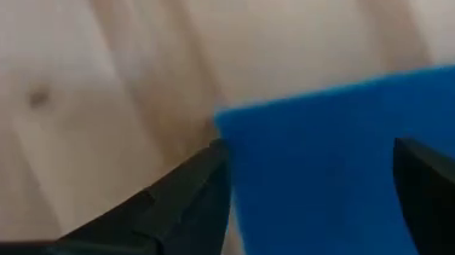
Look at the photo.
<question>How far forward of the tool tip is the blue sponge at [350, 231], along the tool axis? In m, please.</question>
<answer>0.01 m.</answer>
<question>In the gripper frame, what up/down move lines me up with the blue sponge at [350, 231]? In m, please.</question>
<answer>Down 0.03 m.</answer>
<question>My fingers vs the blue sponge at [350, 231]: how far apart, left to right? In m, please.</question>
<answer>Right 0.01 m.</answer>
